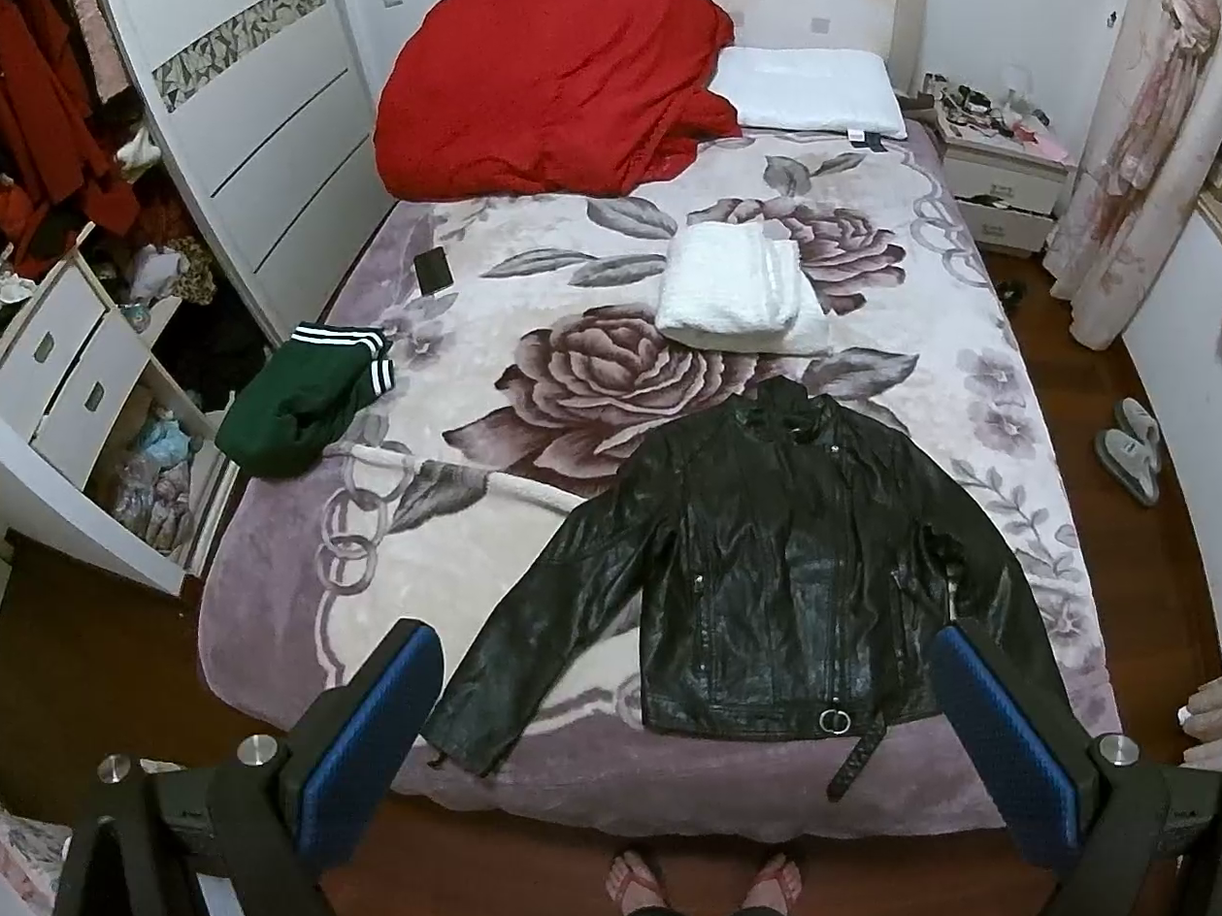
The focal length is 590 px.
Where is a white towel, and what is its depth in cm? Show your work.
Location: (738, 289)
Endpoints: (660, 282), (814, 289)
Size in the image = √((814 − 660)² + (289 − 282)²) = 154 px
Real size ≈ 35.4 cm
Distance = focal length × real size ÷ size in the image = 590 × 35.4 ÷ 154 = 135.6 cm
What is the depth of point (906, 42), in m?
1.94
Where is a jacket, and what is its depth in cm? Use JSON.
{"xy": [776, 566], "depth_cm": 98.0}
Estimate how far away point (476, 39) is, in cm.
148.3
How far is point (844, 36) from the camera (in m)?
1.96
